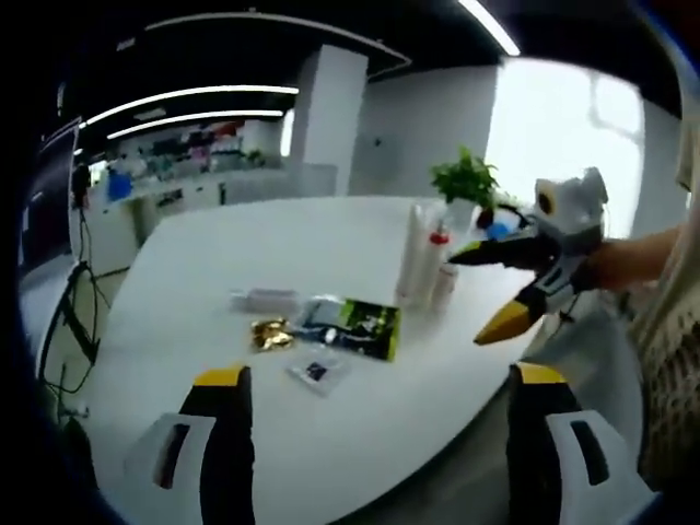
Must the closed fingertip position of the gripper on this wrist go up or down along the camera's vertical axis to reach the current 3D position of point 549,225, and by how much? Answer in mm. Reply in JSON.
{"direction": "up", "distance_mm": 94}

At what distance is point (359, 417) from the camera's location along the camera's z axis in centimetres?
21.4

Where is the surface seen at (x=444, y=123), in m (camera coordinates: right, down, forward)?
(0.856, -1.738, 2.275)

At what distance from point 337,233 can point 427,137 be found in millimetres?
2478

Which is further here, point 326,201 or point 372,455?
point 326,201

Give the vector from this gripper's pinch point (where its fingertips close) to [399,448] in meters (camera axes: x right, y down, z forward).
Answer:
(0.030, 0.131, 0.058)

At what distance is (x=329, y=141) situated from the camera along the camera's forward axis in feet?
8.246

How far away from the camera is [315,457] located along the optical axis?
0.536 ft

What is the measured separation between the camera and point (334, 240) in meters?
0.655

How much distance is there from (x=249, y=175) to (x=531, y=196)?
2.549 meters

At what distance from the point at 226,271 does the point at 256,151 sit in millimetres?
4937

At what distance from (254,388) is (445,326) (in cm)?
30.6

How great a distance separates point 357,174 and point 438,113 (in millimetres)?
1653

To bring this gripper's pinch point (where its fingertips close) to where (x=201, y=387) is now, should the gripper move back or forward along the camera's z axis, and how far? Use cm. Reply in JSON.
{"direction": "back", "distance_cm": 6.0}

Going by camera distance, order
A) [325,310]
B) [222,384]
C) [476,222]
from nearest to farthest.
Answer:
1. [222,384]
2. [325,310]
3. [476,222]

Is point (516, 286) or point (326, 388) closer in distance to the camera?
point (326, 388)

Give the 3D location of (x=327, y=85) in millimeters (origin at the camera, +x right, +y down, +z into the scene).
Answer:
(-532, -2162, 2072)

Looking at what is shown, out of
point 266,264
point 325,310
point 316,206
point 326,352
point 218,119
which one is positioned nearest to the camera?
point 326,352

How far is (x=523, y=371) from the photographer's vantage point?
86 mm

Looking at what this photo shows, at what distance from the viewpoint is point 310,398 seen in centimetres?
22.6

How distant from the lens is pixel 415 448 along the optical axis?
0.599 ft

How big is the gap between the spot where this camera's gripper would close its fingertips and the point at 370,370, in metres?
0.171

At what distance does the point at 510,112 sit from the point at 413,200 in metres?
1.680

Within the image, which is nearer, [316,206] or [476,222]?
[316,206]

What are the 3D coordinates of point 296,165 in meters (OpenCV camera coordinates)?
(-0.655, -0.896, 1.796)

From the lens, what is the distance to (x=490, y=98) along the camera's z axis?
178.2cm

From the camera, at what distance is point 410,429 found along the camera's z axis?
0.671ft
